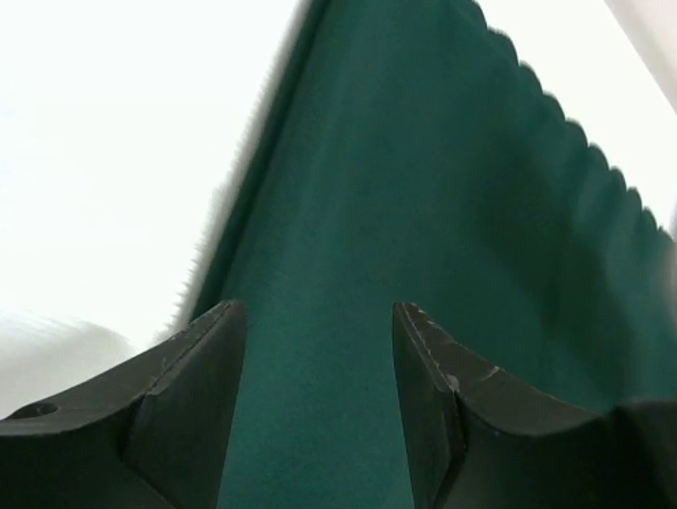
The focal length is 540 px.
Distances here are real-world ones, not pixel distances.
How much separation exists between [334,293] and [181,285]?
6.7 centimetres

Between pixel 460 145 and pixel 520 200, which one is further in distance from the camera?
pixel 520 200

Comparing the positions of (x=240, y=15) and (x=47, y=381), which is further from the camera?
(x=240, y=15)

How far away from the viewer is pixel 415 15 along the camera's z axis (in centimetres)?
29.0

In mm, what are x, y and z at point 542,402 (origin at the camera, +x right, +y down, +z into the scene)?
(30, 22, 78)

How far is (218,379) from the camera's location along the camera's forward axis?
0.12m

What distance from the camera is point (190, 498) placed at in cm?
9.9

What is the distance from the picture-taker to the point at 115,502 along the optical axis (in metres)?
0.07

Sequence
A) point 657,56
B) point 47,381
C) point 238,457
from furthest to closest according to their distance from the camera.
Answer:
1. point 657,56
2. point 238,457
3. point 47,381

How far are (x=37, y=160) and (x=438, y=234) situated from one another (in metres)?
0.19

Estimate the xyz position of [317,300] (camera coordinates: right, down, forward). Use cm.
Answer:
(-0.9, 1.9, 22.6)

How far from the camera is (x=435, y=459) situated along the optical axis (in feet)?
0.30

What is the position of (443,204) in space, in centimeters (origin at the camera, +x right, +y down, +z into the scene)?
(5.7, -2.7, 29.0)

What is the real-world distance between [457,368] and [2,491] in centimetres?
6.9

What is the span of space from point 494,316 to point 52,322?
0.23m

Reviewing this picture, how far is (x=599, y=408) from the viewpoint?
37.3 centimetres

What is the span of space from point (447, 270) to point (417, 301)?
0.03 meters

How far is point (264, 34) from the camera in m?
0.24

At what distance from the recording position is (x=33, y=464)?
1.92 inches

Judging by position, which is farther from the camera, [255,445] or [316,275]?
[316,275]

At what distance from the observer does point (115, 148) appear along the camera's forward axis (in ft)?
0.62

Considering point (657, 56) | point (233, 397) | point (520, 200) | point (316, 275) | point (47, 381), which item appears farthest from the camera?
point (657, 56)

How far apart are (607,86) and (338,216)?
1.167 ft
